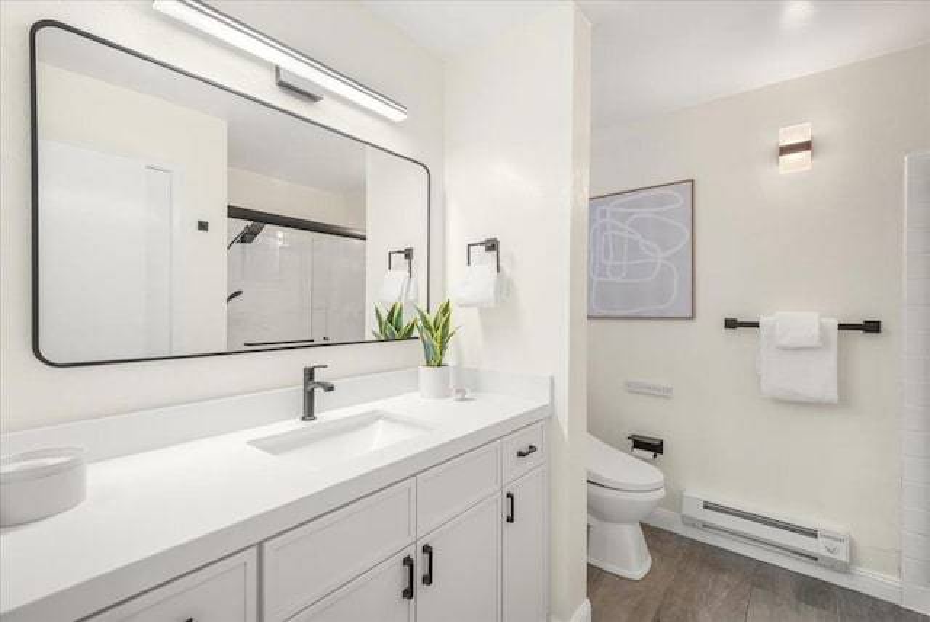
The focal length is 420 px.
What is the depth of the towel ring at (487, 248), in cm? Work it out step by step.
Opposite edges: (495, 237), (496, 271)
Real size ≈ 14.2 cm
Size in the image = √((496 − 495)² + (271 − 237)²) = 34 px
Depth = focal length × real size ÷ size in the image = 420 × 14.2 ÷ 34 = 175.4 cm
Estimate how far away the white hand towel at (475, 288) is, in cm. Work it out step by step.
Opposite edges: (455, 287), (498, 287)
Real size ≈ 17.8 cm
Size in the image = 498 − 455 = 43 px
Depth = focal length × real size ÷ size in the image = 420 × 17.8 ÷ 43 = 173.9 cm
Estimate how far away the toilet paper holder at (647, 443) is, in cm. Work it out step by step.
Opposite edges: (626, 438), (663, 446)
Real size ≈ 22.4 cm
Size in the image = √((663 − 626)² + (446 − 438)²) = 38 px
Depth = focal length × real size ÷ size in the image = 420 × 22.4 ÷ 38 = 247.6 cm
